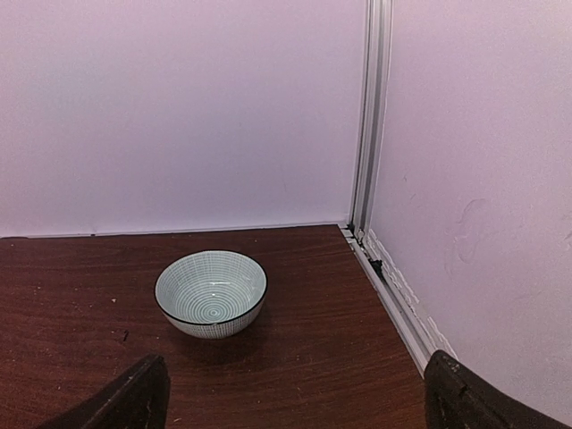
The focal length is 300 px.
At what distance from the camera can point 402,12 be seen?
33.9 centimetres

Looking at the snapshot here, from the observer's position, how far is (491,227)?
0.245 meters

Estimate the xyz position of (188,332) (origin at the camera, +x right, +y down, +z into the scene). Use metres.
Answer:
(-0.091, 0.106, 0.246)

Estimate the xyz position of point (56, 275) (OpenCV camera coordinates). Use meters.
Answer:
(-0.344, 0.093, 0.348)

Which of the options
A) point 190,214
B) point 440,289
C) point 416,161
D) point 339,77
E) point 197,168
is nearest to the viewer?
point 440,289

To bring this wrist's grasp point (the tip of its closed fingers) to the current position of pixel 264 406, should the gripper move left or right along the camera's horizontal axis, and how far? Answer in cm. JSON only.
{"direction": "left", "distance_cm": 2.4}

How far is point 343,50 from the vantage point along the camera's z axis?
1.360 ft

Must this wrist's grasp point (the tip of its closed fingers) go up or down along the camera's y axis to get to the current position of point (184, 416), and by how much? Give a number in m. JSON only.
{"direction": "down", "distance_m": 0.118}

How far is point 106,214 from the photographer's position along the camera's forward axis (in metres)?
0.467

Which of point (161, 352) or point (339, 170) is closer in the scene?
point (161, 352)

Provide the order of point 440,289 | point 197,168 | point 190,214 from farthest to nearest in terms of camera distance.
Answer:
point 190,214
point 197,168
point 440,289

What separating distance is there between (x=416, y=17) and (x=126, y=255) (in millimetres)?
528

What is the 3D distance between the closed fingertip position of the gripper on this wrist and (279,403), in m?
0.174

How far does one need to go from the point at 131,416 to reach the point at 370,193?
0.481m

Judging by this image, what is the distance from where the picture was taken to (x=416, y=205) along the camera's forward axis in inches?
14.84

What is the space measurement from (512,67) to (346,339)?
308 millimetres

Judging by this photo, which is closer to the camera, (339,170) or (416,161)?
(416,161)

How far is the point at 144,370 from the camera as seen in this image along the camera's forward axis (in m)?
0.078

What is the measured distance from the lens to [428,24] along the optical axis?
0.294 m

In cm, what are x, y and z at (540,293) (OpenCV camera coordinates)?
(20.5, 6.6, 18.4)

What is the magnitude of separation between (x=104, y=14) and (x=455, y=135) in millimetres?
508

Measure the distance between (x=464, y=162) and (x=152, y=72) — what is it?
43.0 centimetres

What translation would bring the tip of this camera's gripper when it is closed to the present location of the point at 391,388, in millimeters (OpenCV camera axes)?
(92, 108, 146)

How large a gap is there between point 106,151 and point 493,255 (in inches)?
21.27

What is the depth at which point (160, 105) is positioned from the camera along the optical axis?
1.340 feet

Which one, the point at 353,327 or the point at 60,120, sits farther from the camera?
the point at 60,120

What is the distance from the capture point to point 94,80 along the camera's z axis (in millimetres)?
370
